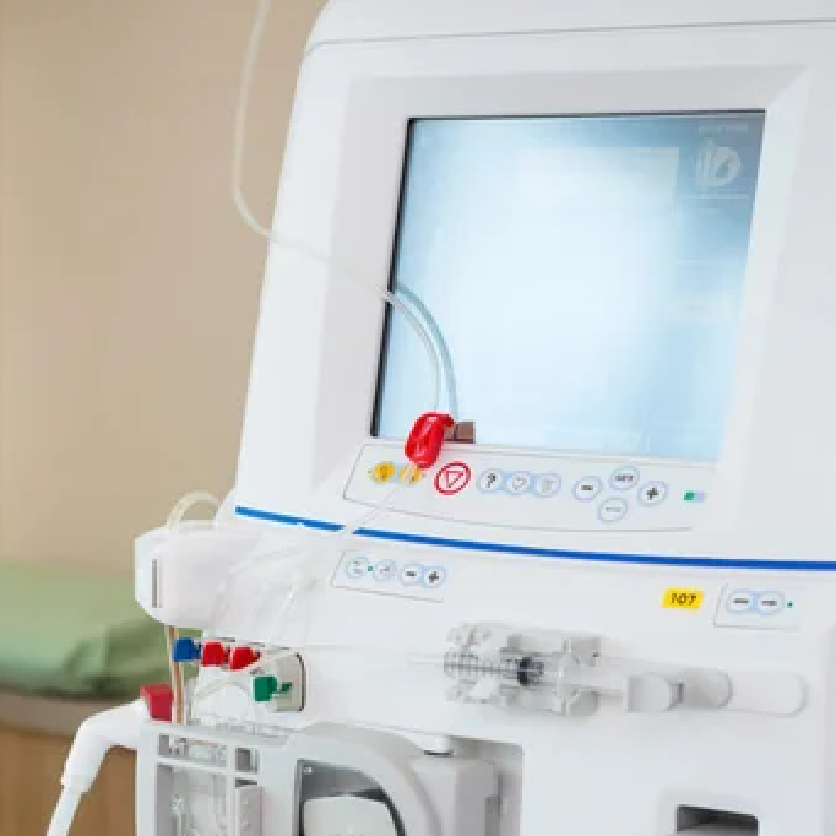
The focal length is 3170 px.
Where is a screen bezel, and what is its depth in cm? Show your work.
Position in the image: (560, 118)
Edges: (368, 422), (766, 109)
Size in the image = sqrt((766 - 368)^2 + (422 - 109)^2) = 506 px
Real size: about 27.1 cm
Depth = focal length * real size / size in the image = 3170 * 27.1 / 506 = 169.8 cm
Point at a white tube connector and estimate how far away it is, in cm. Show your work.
Position in the image: (101, 744)
Edges: (62, 783), (140, 699)
Size in the image = sqrt((140 - 62)^2 + (783 - 699)^2) = 115 px
Real size: about 6.5 cm
Depth = focal length * real size / size in the image = 3170 * 6.5 / 115 = 179.2 cm
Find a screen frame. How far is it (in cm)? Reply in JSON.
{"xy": [587, 84], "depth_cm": 161.7}
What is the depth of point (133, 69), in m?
2.23
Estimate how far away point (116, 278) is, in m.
2.26
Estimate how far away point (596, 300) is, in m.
1.63
